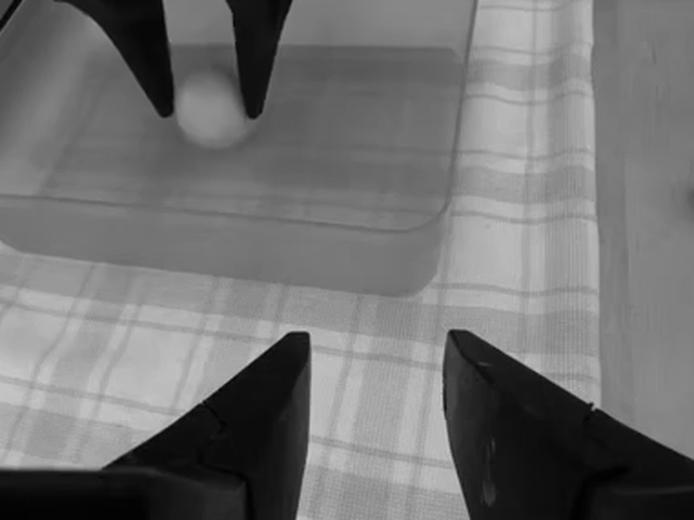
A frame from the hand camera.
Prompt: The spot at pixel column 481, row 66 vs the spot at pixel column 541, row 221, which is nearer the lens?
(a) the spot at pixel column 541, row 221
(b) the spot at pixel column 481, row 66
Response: a

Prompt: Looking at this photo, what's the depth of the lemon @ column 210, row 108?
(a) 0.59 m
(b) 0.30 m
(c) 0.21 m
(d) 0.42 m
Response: b

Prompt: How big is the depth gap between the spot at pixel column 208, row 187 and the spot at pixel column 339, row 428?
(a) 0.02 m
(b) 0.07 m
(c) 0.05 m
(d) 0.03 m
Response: b

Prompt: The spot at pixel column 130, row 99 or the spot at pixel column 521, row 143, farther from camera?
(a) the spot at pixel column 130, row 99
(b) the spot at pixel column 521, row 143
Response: a

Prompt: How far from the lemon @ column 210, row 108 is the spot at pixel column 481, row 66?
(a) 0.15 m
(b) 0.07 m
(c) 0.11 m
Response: a

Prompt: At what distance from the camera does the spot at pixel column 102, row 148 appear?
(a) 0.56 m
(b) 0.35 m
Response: b

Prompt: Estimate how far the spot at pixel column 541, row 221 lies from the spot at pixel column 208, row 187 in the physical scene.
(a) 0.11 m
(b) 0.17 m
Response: b

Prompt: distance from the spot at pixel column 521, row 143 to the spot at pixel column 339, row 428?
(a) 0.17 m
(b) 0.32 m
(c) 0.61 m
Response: a

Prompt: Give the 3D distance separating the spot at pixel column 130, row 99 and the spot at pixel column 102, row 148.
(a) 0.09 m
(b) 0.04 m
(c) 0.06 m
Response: b

